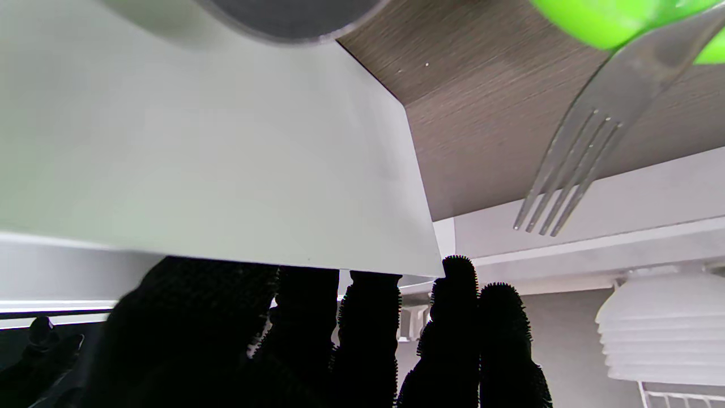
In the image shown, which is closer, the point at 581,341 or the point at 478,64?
the point at 478,64

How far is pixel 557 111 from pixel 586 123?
132mm

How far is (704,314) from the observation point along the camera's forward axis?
0.717ft

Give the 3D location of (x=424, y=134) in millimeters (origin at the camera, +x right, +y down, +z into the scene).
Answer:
(45, -53, 200)

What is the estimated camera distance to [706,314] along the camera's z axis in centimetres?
21.9

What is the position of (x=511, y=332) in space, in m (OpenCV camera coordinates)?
(0.055, 0.041, 0.109)

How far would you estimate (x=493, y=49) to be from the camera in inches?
5.34

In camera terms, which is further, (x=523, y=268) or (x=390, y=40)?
(x=523, y=268)

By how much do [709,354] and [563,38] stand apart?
247 mm

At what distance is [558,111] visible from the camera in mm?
183

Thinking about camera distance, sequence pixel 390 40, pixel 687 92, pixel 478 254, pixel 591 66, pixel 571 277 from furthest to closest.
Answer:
pixel 478 254
pixel 571 277
pixel 687 92
pixel 591 66
pixel 390 40

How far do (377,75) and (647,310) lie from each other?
0.916 feet

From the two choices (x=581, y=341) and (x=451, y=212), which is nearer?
(x=581, y=341)

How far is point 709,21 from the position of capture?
6.1 cm

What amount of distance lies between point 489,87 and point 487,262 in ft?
0.763

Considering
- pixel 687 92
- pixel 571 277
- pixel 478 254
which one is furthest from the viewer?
pixel 478 254

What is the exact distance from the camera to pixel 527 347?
107 mm

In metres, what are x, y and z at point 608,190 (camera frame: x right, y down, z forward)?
(0.239, -0.025, 0.290)

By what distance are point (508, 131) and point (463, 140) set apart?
0.093 ft

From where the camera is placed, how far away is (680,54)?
67mm

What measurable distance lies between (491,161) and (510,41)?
0.124 metres

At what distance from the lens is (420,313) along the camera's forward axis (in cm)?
37.6

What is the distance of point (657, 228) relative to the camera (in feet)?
0.839
